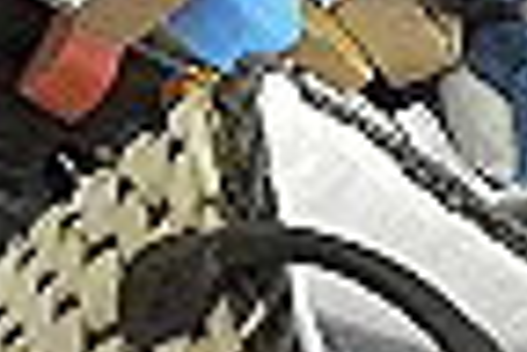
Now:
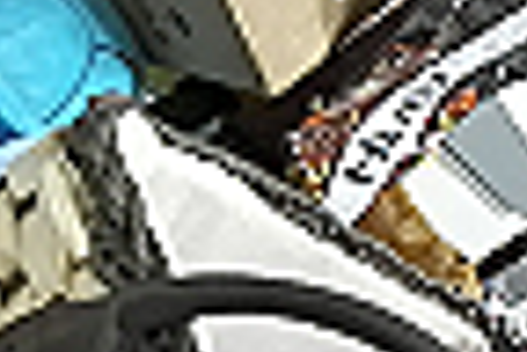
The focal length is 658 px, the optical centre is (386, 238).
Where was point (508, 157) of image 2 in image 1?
out of view
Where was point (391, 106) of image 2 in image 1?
out of view
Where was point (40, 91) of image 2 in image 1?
out of view
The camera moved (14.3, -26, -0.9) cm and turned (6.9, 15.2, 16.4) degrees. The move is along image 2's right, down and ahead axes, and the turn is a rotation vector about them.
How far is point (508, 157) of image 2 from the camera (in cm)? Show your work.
Same point in image 1: out of view, so can't triangulate
Depth by eye ~ 124.8 cm
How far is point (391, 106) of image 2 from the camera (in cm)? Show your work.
Same point in image 1: out of view, so can't triangulate
Depth by eye ~ 43.9 cm
